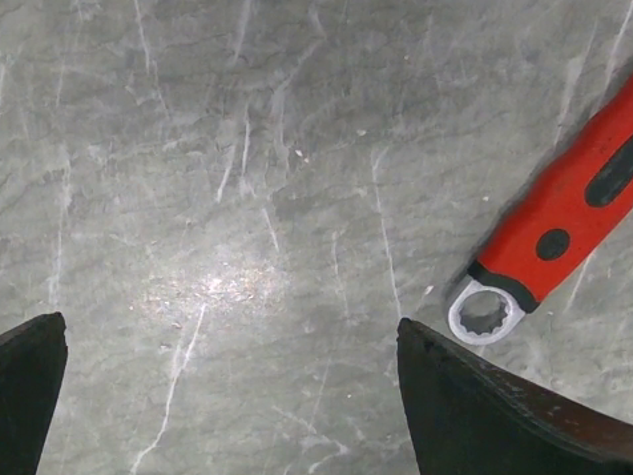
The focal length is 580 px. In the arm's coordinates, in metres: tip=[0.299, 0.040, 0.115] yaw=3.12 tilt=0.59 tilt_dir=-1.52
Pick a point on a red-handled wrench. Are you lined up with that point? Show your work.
Red-handled wrench: at (592, 184)
Going straight down, the gripper lands at: (252, 230)
Offset right in the picture ≈ 0.131 m
Offset up in the picture ≈ 0.025 m
Picture right, in the arm's axes = (cos(yaw), sin(yaw)) = (cos(3.12), sin(3.12)) = (-1.000, 0.022)
Picture up, in the arm's axes = (-sin(yaw), cos(yaw)) = (-0.022, -1.000)
Move = offset right · picture right + offset up · picture up = 0.131 · (-1.000, 0.022) + 0.025 · (-0.022, -1.000) = (-0.132, -0.022) m
New position = tip + move = (0.299, 0.040) + (-0.132, -0.022) = (0.167, 0.018) m
Length of the move = √((-0.132)² + (-0.022)²) = 0.134 m
Lined up (within 0.02 m)? 0.134 ≥ 0.02, so no
